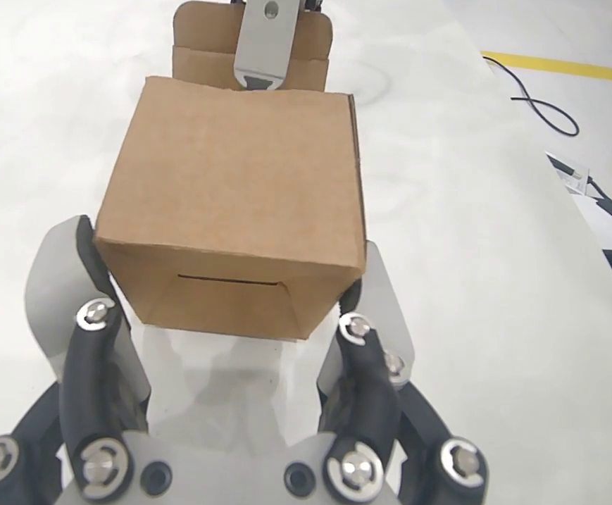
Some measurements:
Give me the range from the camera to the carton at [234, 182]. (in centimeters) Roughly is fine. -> Roughly 10 centimeters.
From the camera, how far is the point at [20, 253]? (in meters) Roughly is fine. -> I'd say 0.15 meters.
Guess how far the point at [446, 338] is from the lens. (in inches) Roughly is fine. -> 8 inches.
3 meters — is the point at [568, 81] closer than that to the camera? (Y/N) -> Y
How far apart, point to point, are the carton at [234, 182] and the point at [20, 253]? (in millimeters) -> Close to 143 millimeters.
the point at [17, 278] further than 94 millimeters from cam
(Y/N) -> Y
